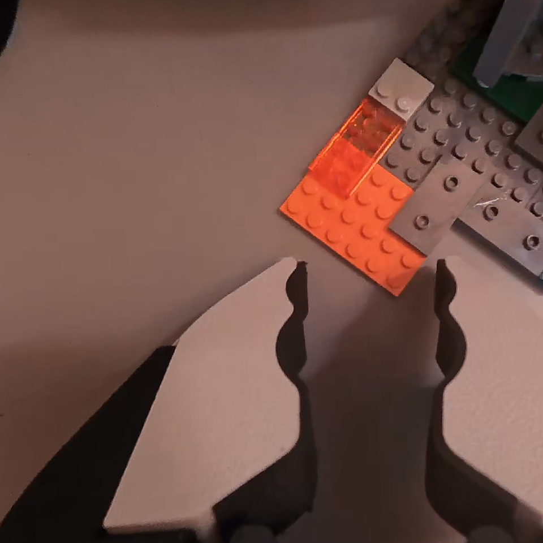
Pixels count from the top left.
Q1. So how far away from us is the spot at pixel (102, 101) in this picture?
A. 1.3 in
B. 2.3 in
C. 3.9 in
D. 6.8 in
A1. D

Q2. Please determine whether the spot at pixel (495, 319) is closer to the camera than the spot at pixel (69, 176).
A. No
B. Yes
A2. B

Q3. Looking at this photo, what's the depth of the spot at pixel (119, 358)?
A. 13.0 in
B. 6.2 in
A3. B

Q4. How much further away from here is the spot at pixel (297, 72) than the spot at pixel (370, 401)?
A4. 0.8 in

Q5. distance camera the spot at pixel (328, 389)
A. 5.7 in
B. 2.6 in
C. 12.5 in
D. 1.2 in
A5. A

